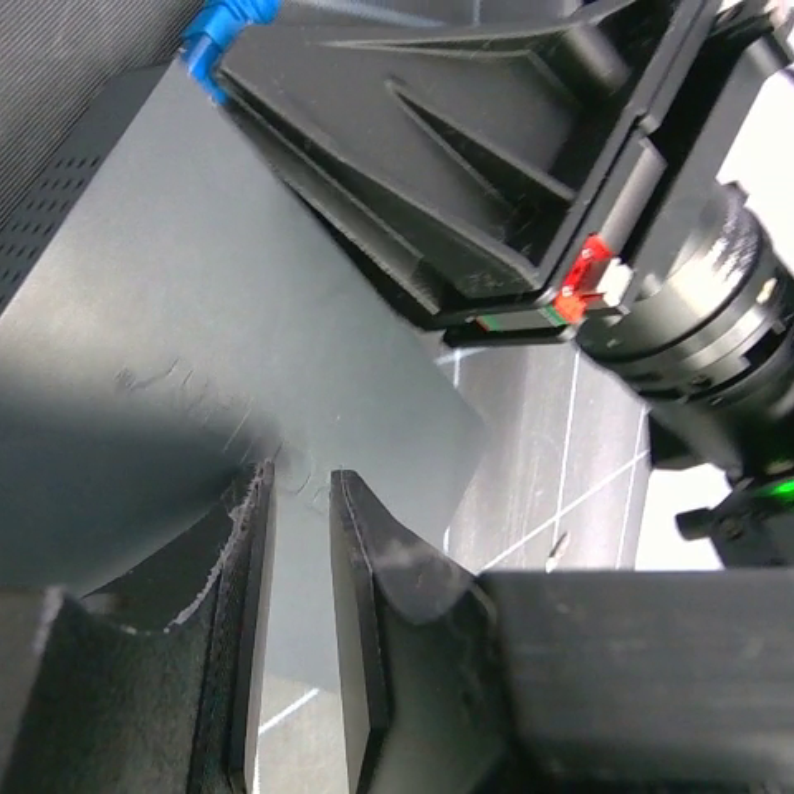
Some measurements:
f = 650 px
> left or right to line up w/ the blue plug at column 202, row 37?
left
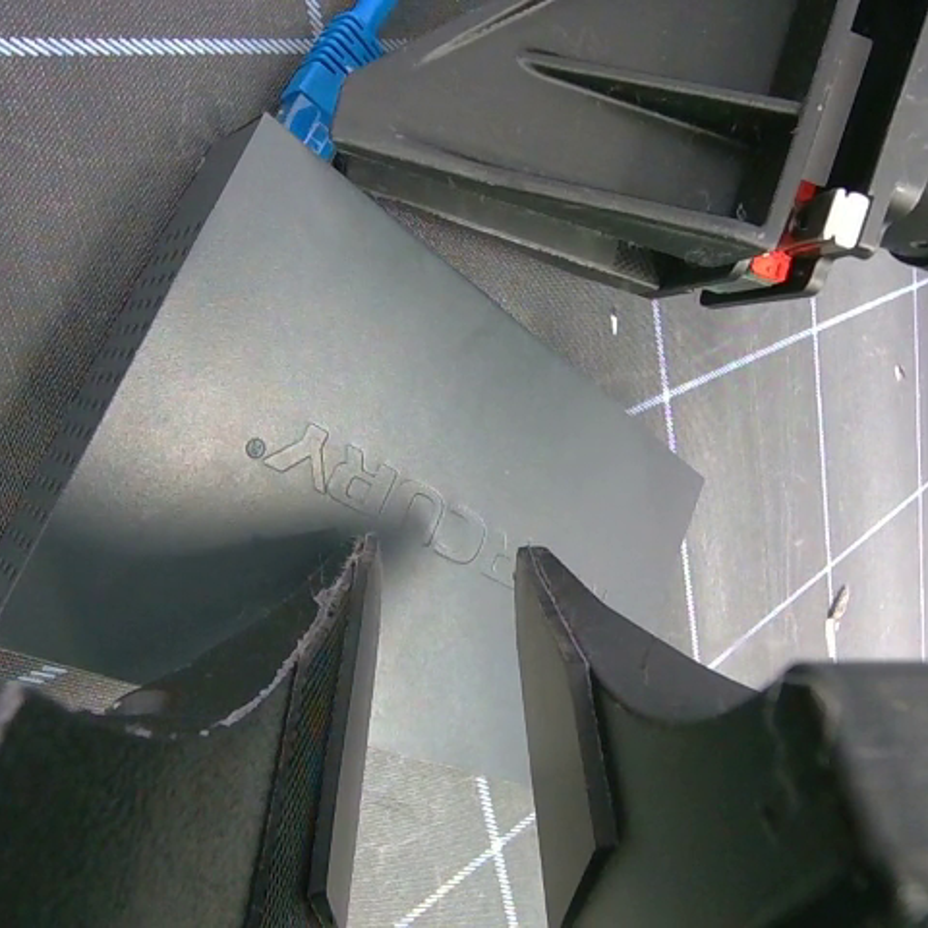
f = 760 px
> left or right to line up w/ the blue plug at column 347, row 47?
left
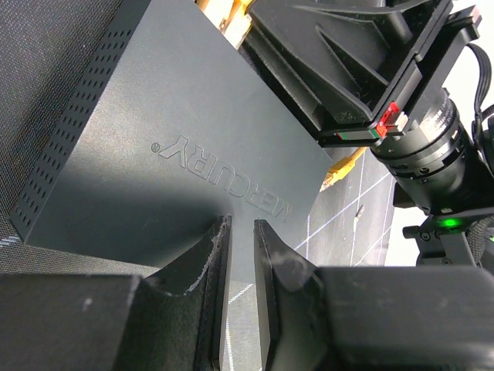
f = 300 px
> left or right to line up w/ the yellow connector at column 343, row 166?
right
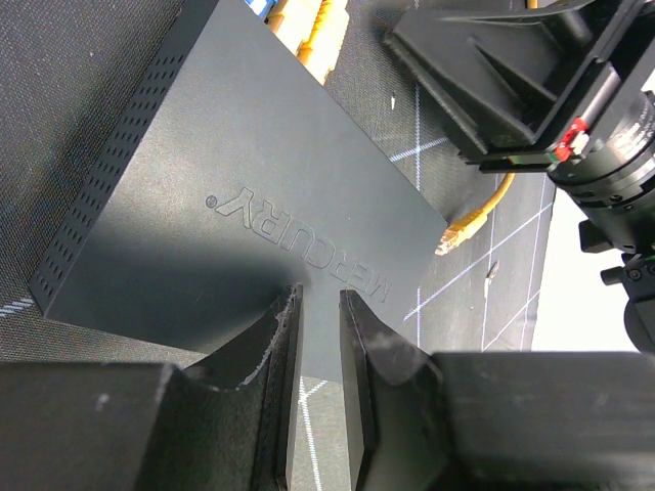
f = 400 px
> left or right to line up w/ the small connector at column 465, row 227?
right
